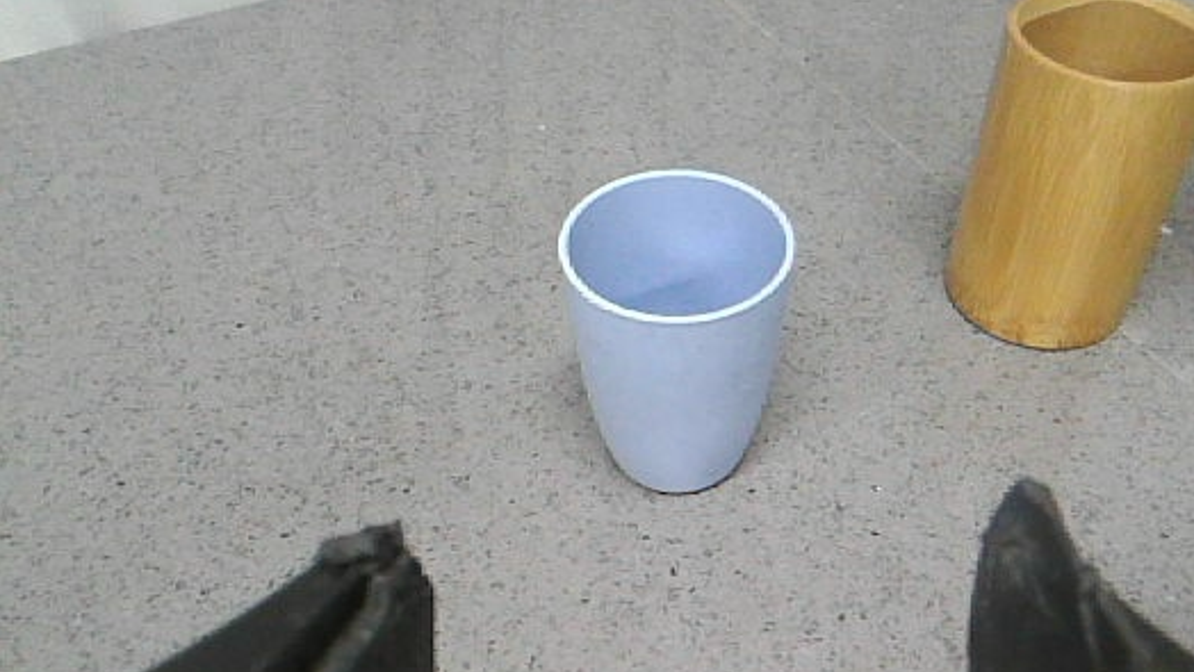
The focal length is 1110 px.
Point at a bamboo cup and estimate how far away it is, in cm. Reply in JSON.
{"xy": [1081, 224], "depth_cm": 43.9}
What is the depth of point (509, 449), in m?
0.44
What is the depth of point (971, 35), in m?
0.68
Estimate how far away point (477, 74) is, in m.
0.63
